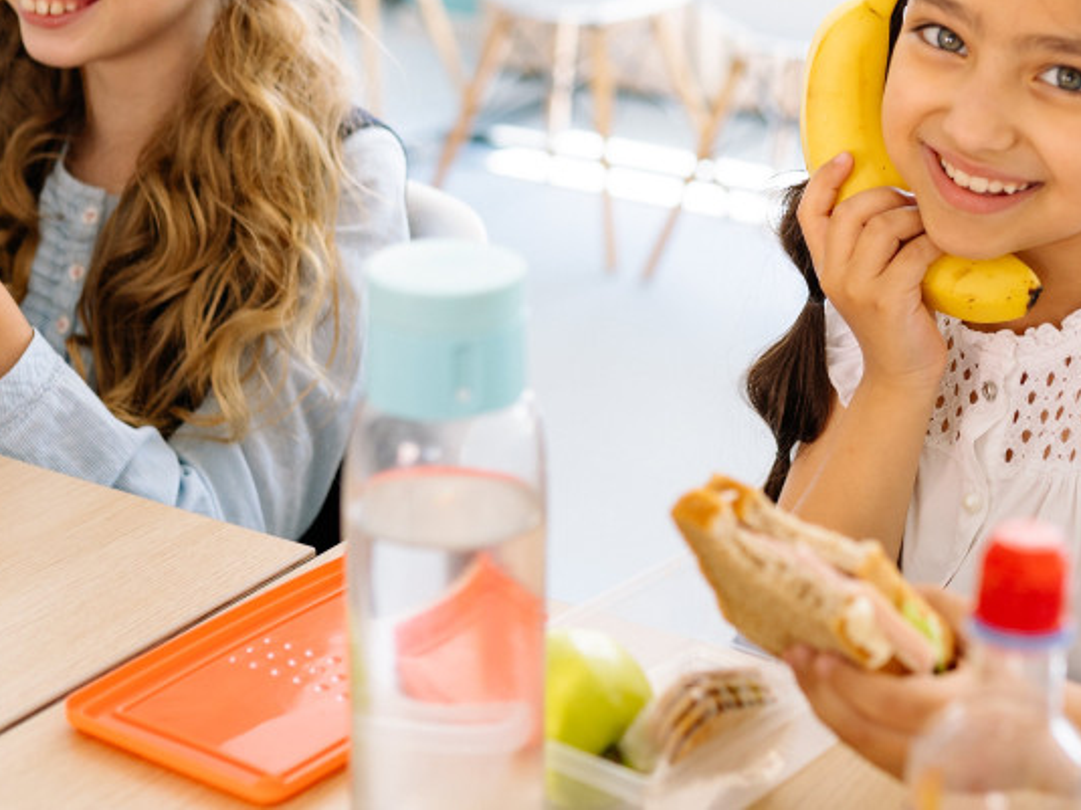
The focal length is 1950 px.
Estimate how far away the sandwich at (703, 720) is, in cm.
81.6
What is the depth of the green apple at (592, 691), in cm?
81.3
